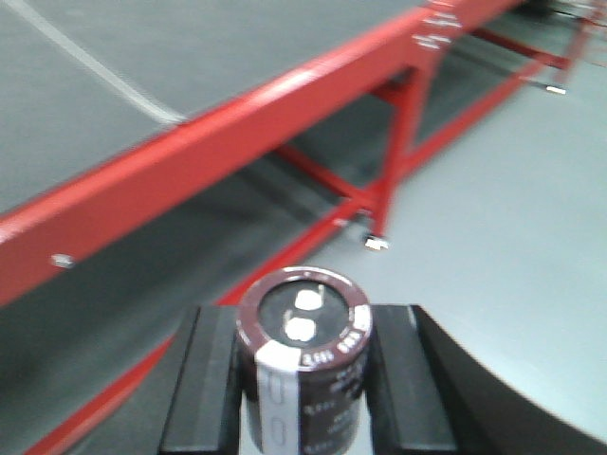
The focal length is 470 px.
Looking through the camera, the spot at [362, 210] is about 158 cm away.
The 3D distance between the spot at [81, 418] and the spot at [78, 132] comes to 73 cm.
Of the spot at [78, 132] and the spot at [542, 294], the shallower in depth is the spot at [78, 132].
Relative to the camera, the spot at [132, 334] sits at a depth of 130 cm.
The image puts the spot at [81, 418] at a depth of 107 cm.
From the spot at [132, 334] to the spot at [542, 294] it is 116 cm.
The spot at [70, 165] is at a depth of 62 cm.
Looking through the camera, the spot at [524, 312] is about 130 cm away.
